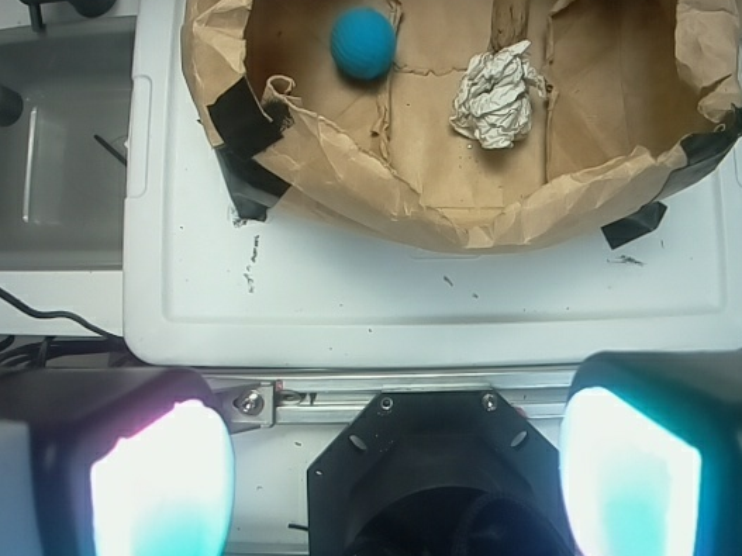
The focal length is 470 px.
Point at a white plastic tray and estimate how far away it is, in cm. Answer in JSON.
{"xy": [289, 290], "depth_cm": 29.1}
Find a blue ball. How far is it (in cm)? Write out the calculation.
Pixel: (363, 40)
Edge pixels: (363, 7), (363, 79)
Span in the image = 79 - 7 = 72 px
Real span: about 4.5 cm
Distance from the camera = focal length * real span / span in the image = 470 * 4.5 / 72 = 29.4 cm
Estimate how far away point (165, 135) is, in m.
0.30
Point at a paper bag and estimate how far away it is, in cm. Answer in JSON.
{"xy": [632, 33], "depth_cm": 29.2}
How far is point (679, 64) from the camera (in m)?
0.19
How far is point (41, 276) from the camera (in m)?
0.31
